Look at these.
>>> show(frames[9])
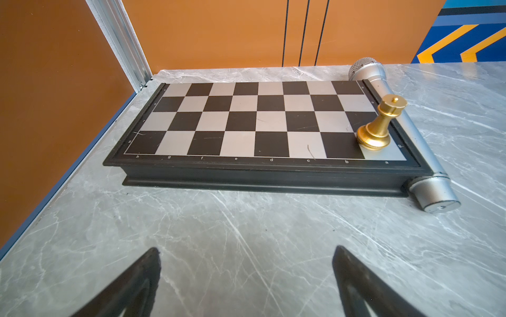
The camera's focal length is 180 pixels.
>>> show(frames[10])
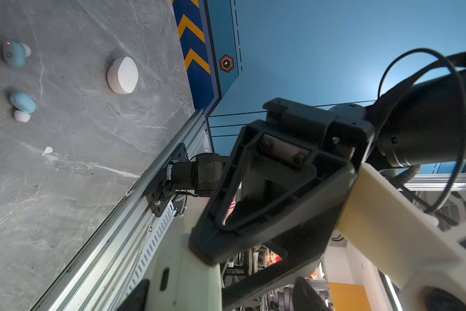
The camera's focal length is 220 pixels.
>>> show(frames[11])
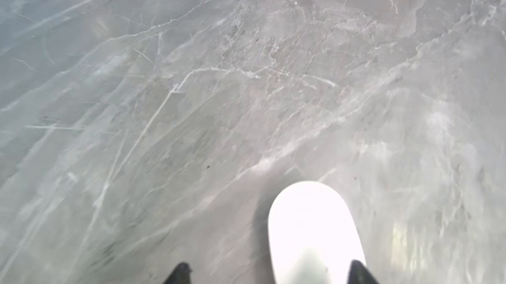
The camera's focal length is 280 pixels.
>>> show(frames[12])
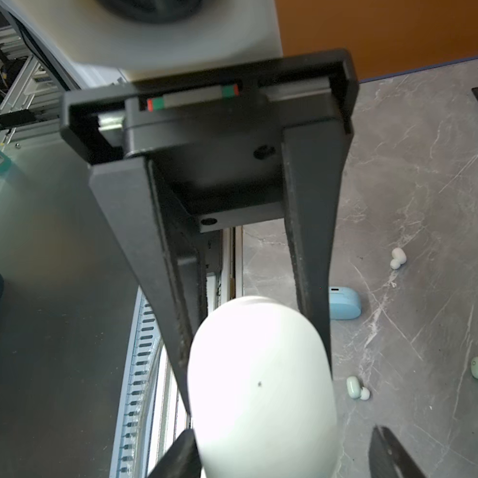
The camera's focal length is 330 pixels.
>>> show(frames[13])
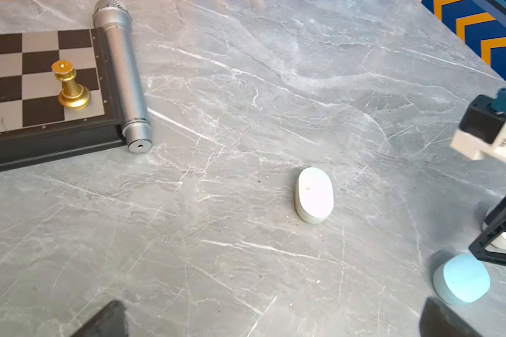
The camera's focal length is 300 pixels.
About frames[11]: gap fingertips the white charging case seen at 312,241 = 38 mm
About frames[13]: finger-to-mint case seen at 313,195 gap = 242 mm
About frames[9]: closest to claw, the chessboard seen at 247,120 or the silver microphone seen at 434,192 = the chessboard
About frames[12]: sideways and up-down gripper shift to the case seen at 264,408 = left: 4 mm; up: 22 mm
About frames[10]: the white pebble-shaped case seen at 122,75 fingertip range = 341 mm
